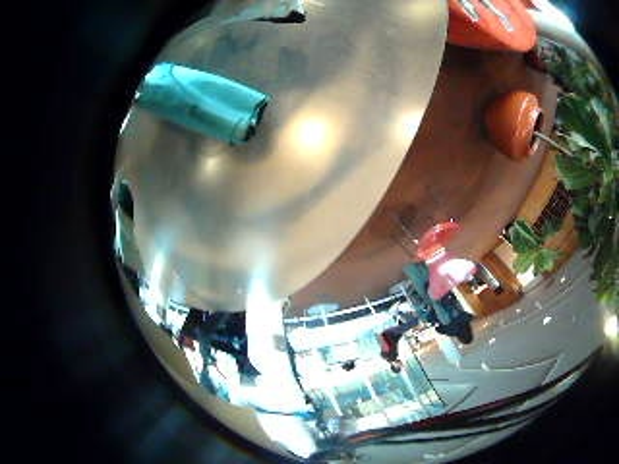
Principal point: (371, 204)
depth at the spot at pixel (314, 215) - 0.12 m
the spot at pixel (459, 200) distance from lens - 1.65 m
depth reading for the spot at pixel (469, 196) - 1.70 m
viewer distance to the spot at pixel (461, 215) - 1.93 m
Euclidean the spot at pixel (314, 215)–the spot at pixel (469, 196) - 2.07 m
